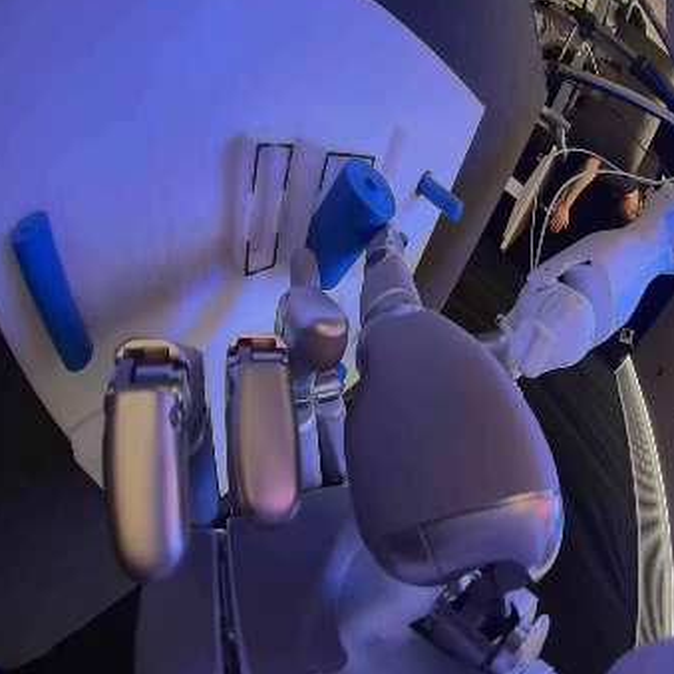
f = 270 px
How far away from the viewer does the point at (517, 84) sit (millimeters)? Approx. 261 mm.
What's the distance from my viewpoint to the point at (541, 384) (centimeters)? Approx. 136.0 cm.
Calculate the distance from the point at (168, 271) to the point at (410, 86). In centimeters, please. Approx. 17.0 cm.
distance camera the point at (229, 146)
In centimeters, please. Approx. 9.7 cm.
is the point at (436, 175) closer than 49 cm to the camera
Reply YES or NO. YES.
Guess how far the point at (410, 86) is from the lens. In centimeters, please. Approx. 14.5 cm.
